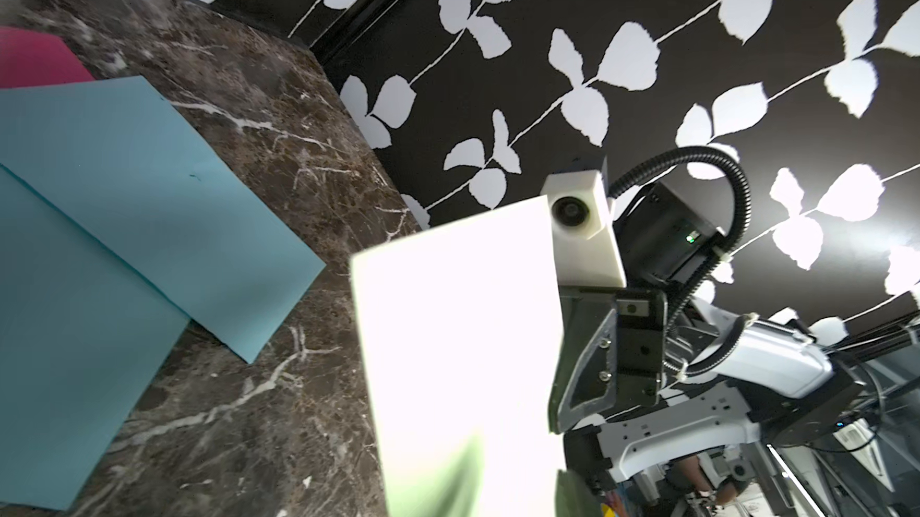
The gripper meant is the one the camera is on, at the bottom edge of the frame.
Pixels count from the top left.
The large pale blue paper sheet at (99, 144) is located 0.36 metres from the end effector's fingertips.
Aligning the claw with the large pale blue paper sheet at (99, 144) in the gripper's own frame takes 0.28 metres to the left and 0.06 metres up.
